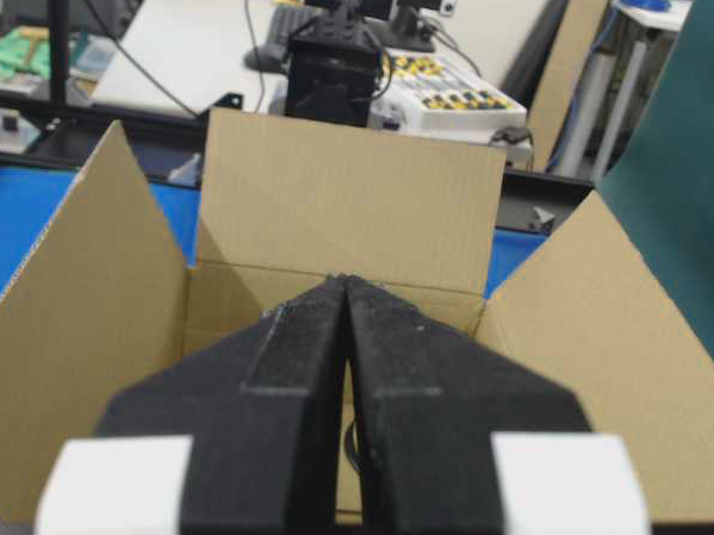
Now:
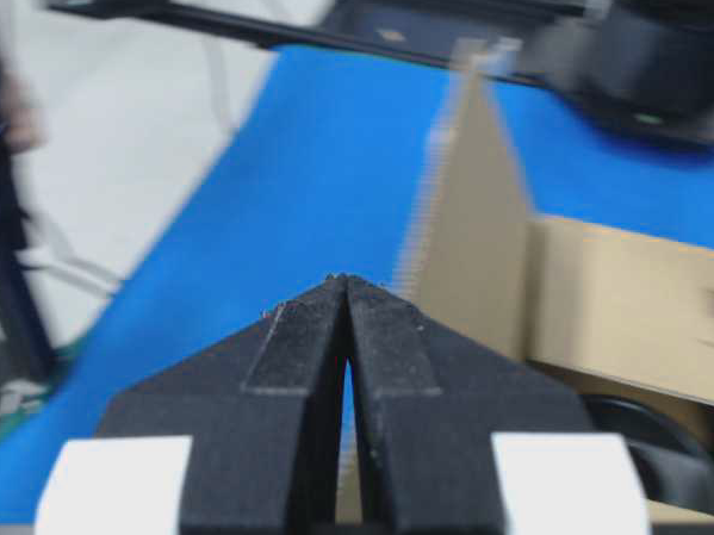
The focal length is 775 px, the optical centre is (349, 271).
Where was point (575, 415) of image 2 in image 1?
on the gripper
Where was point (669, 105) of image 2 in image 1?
hidden
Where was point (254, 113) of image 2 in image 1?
out of view
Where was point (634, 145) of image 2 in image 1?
hidden
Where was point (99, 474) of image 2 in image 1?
on the gripper
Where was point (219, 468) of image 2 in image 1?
on the gripper
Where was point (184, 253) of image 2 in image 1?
out of view
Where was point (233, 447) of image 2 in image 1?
on the gripper
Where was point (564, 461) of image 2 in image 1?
on the gripper
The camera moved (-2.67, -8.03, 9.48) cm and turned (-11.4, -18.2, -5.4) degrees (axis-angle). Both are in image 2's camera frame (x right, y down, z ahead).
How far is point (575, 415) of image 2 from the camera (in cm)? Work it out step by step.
In image 1: it moves with the camera, so can't triangulate
Depth by eye ≈ 8.8 cm
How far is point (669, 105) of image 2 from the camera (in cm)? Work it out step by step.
In image 1: hidden, so can't triangulate
Depth by eye ≈ 66.3 cm
